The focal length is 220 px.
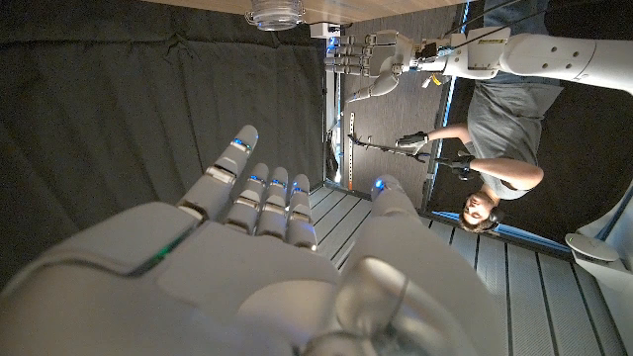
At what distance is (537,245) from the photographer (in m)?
1.780

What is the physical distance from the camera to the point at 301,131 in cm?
124.8

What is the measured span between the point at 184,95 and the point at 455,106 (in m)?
1.908

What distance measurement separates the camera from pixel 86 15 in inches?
19.53

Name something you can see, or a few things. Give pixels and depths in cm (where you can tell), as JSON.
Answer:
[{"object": "jar", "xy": [276, 13], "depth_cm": 34.6}, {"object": "person", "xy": [494, 148]}]

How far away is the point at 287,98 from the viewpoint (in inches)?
42.52

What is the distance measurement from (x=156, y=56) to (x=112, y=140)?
0.826ft

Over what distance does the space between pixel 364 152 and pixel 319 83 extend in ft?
4.454

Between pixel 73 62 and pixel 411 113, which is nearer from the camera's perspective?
pixel 73 62

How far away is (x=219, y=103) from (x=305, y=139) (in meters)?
0.568

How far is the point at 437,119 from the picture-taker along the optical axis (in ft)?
6.160

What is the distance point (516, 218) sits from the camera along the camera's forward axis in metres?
1.787

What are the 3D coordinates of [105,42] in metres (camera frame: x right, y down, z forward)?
(-0.504, -0.318, 0.534)

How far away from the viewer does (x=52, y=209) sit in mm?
568

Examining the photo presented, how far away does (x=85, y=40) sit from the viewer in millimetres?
509

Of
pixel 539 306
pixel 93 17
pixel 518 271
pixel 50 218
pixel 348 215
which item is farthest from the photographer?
pixel 348 215

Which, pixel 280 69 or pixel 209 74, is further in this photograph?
pixel 280 69

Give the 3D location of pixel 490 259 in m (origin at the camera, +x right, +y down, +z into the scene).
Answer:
(1.485, 0.588, 1.831)
